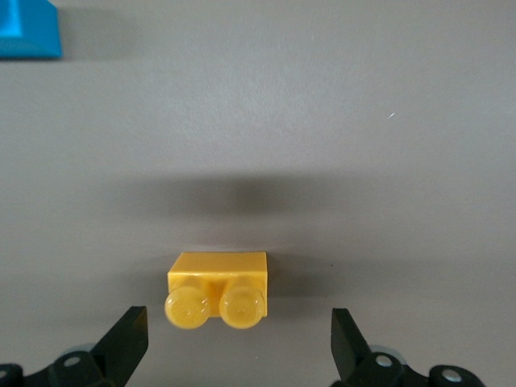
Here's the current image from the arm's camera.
How far past the fingertips, in the pointing direction, is the blue brick? Roughly is fine. -> Approx. 2 centimeters.
Find: distance between gripper tips and the yellow block. Roughly is fine. -> Approx. 4 centimeters.
Vertically, in the gripper's view, how far is the blue brick from the jaws' center line? Roughly is fine. -> Up: 16 centimeters.
So is the blue brick left of the fingers, or right of them? -> Left.
